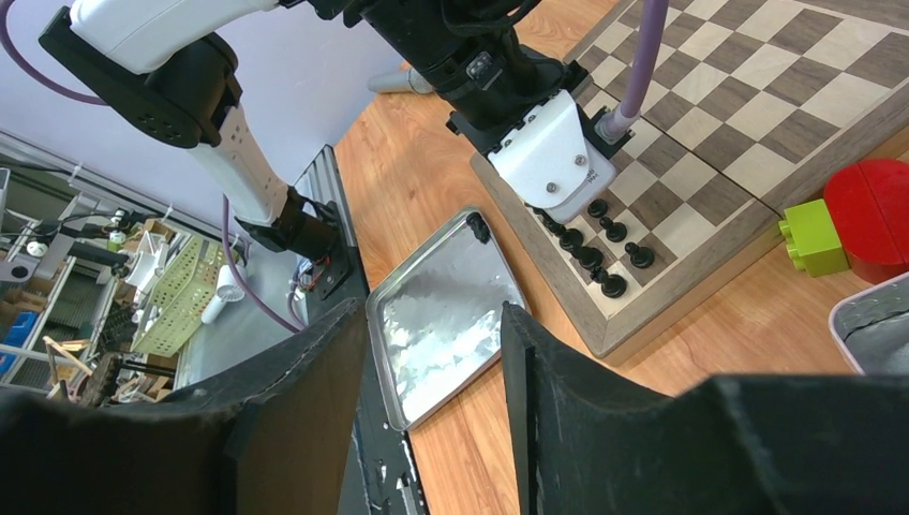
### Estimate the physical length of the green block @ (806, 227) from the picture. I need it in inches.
That's around 1.6 in.

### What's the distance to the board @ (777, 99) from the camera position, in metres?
0.302 m or so.

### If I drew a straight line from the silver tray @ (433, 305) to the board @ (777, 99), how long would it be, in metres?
Roughly 0.340 m in a straight line.

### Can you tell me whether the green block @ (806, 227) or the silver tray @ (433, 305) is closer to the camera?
It's the green block.

